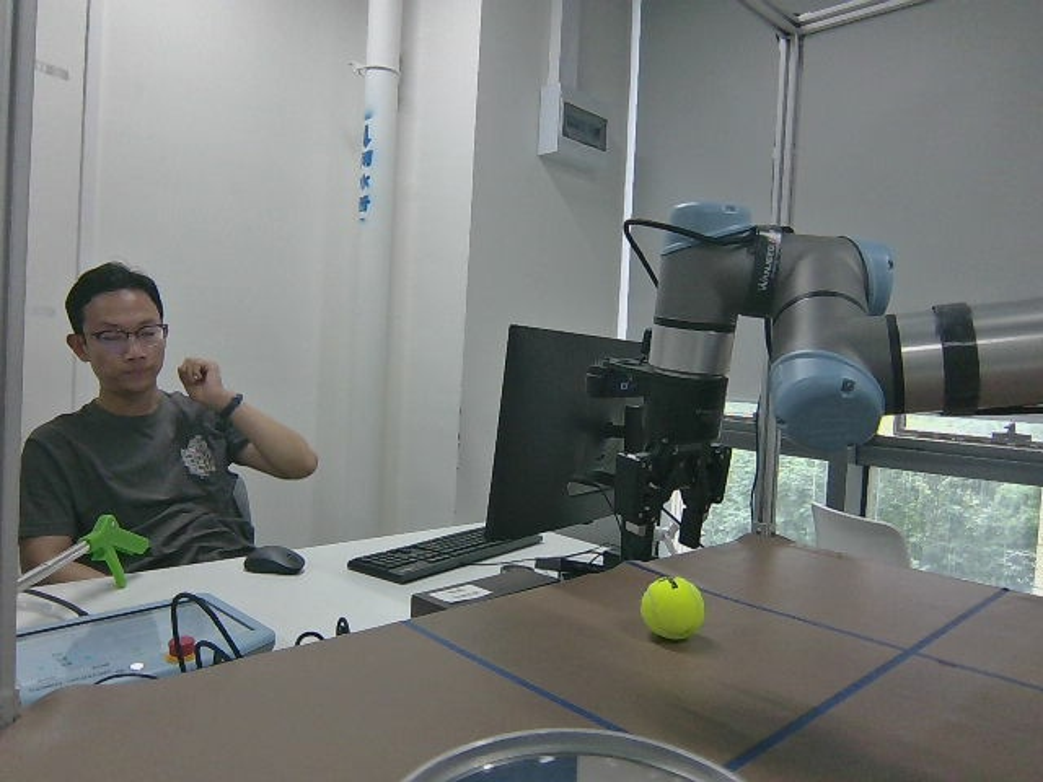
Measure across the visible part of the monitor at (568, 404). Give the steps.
Actual size ≈ 31.1 cm
Opposite edges: (555, 527), (577, 335)
Size in pixels = √((577 − 555)² + (527 − 335)²) = 193 px
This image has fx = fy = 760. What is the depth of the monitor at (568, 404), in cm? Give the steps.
Distance = focal length × actual size ÷ size in pixels = 760 × 31.1 ÷ 193 = 122.5 cm
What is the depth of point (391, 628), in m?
0.815
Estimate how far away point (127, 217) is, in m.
2.361
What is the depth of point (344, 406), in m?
2.775
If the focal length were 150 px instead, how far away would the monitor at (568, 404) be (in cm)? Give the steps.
Distance = focal length × actual size ÷ size in pixels = 150 × 31.1 ÷ 193 = 24.2 cm
